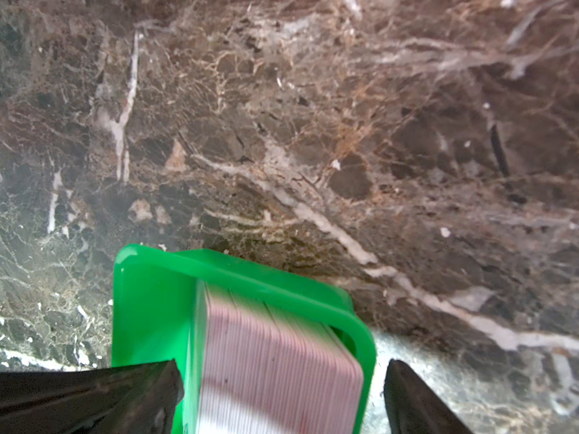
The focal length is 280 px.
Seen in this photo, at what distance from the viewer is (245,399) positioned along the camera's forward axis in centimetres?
8.5

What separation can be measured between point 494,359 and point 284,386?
79 millimetres

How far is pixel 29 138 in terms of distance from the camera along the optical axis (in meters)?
0.17

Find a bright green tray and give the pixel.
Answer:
(151,303)

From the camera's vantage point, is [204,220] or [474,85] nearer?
[474,85]

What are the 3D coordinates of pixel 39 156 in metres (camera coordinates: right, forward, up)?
(-0.157, 0.167, 0.036)

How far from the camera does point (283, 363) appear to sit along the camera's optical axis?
0.262ft

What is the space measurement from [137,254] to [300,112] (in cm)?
8.1

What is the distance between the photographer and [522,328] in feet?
0.33

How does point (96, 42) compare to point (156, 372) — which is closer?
point (156, 372)

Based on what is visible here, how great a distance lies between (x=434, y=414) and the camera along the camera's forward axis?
0.225 feet

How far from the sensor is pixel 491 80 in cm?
9.4

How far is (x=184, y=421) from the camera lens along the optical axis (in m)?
0.12

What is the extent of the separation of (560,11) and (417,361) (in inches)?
4.66

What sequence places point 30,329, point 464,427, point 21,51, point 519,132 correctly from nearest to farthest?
point 464,427 < point 519,132 < point 21,51 < point 30,329

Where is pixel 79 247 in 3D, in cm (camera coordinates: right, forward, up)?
(-13.0, 16.5, -1.8)

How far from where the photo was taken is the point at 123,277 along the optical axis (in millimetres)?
101
